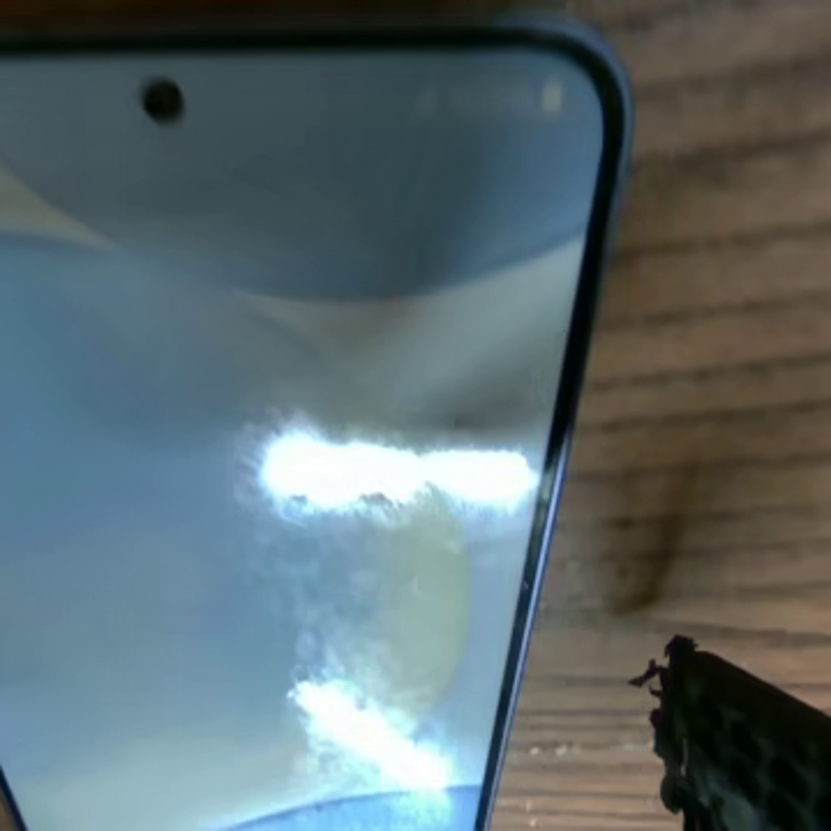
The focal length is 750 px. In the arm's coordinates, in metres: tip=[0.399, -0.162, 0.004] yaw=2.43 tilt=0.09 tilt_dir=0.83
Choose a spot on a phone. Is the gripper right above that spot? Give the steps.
Phone: pixel (192, 264)
Going straight down, the gripper lands at: (302, 669)
Offset right in the image ≈ -0.010 m
Offset up in the image ≈ 0.056 m
Image right, in the arm's axes = (cos(yaw), sin(yaw)) = (cos(2.43), sin(2.43)) = (-0.757, 0.653)
Image up, in the arm's axes = (-sin(yaw), cos(yaw)) = (-0.653, -0.757)
Move = offset right × image right + offset up × image up = -0.010 × (-0.757, 0.653) + 0.056 × (-0.653, -0.757) = (-0.029, -0.049) m
Goal = tip + move = (0.399, -0.162) + (-0.029, -0.049) = (0.370, -0.211) m
Length of the move = √((-0.029)² + (-0.049)²) = 0.057 m
Lined up (within 0.02 m)? 0.057 ≥ 0.02, so no
